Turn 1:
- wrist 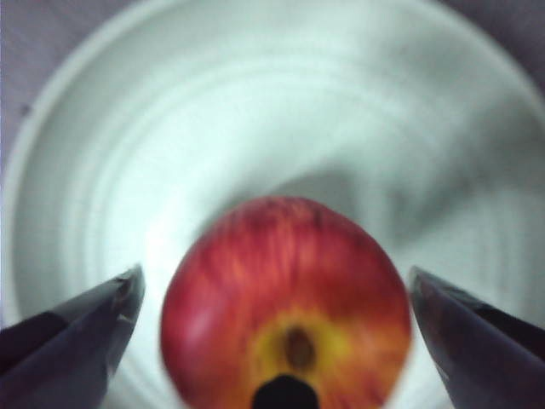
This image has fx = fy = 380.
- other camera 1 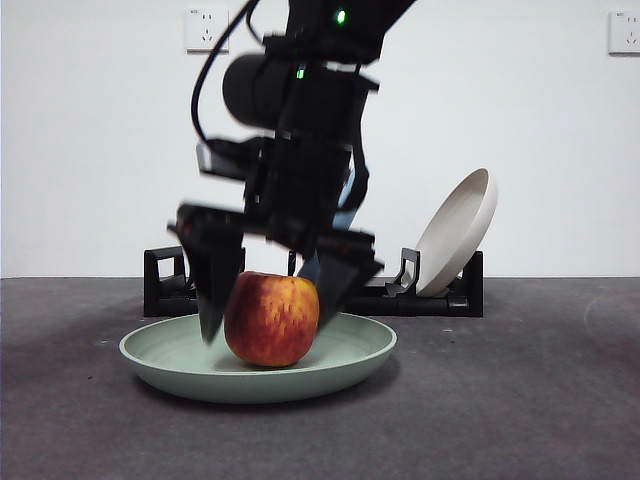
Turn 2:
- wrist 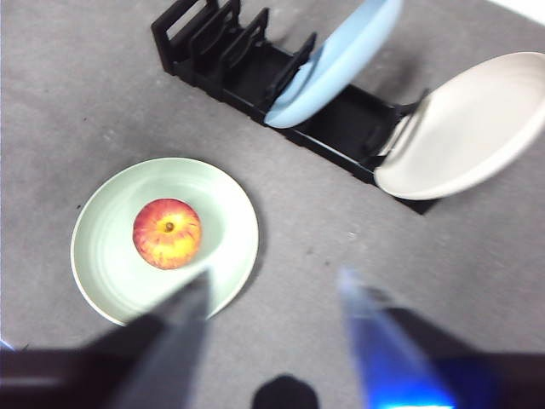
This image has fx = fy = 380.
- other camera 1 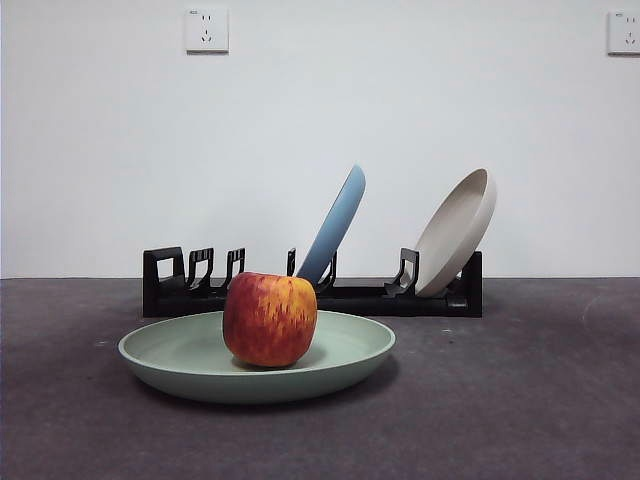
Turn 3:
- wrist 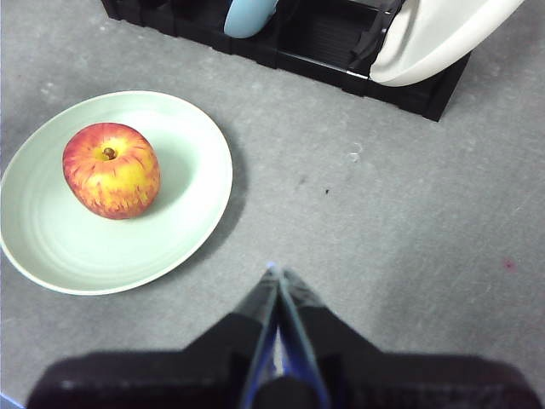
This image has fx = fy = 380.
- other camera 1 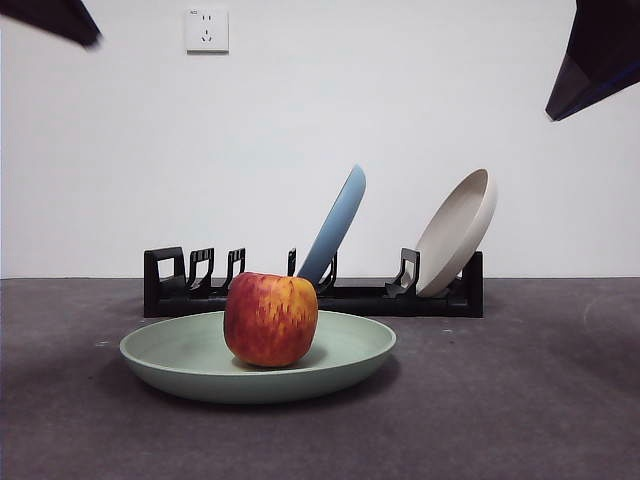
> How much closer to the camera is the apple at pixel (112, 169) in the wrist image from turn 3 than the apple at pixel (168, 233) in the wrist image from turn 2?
0.100 m.
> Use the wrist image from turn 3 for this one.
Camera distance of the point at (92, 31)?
0.454 m.
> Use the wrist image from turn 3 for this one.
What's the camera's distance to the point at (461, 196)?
0.343 m.
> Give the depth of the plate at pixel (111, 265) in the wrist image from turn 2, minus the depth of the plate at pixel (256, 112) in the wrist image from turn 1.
0.278 m.
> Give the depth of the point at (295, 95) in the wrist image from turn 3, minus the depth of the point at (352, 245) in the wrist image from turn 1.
0.315 m.
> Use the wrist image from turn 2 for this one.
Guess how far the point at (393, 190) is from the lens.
0.412 m.
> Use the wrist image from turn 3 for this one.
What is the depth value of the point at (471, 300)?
0.301 m.
